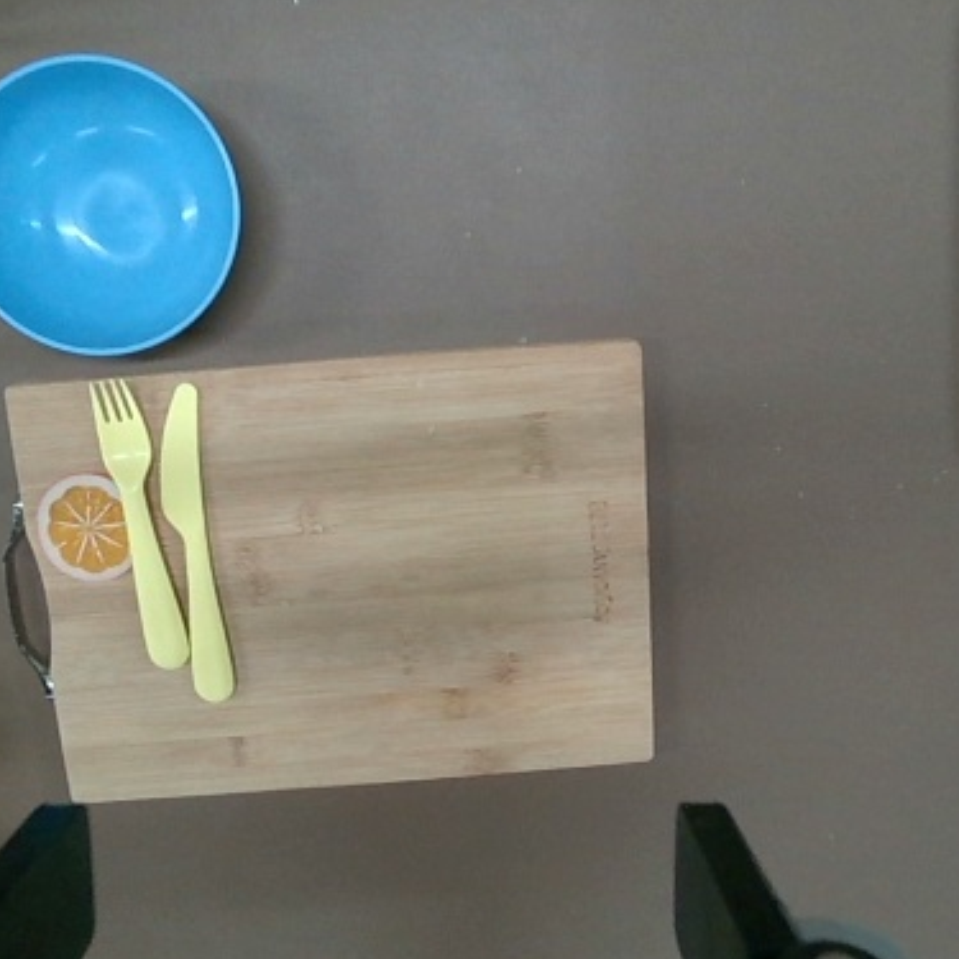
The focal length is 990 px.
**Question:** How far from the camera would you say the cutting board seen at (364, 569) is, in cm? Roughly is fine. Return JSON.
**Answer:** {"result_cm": 53}

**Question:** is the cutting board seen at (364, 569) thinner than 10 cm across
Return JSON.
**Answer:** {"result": false}

